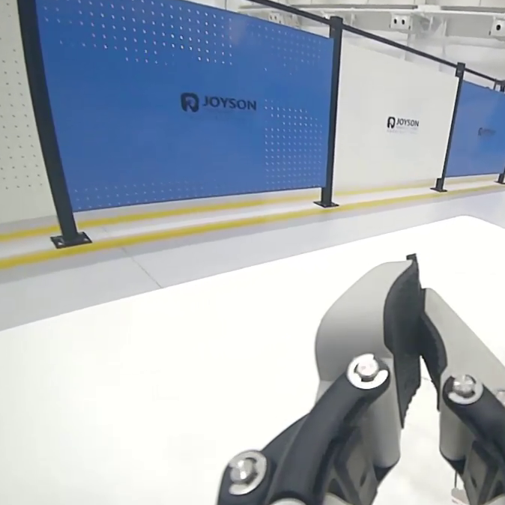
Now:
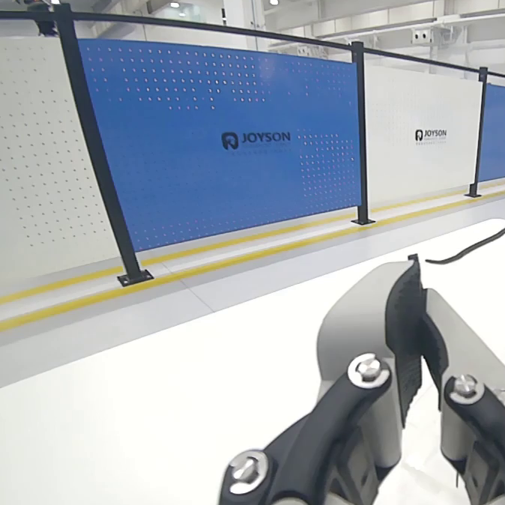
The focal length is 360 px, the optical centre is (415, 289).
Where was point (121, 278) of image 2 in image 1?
[55, 239]
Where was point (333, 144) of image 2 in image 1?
[302, 120]
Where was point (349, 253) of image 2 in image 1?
[309, 236]
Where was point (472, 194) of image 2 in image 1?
[438, 188]
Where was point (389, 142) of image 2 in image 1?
[359, 125]
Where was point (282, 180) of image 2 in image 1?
[244, 151]
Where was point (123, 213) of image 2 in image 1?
[62, 169]
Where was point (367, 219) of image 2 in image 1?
[330, 202]
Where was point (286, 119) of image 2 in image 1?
[254, 87]
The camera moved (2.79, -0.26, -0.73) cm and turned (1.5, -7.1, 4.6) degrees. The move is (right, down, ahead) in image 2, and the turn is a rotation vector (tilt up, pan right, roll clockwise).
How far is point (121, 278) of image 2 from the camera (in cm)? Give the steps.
Same point in image 1: (55, 239)
Lens distortion: too large to triangulate
Estimated depth ≈ 170.6 cm
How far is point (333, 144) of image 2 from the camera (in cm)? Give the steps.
Same point in image 1: (302, 120)
Lens distortion: small
Without the rotation = (302, 120) rotated by (-1.5, 7.1, -4.6) degrees = (338, 144)
Shift in x = 338 - 333 = 5 px, too small to triangulate
Estimated depth ≈ 230.4 cm
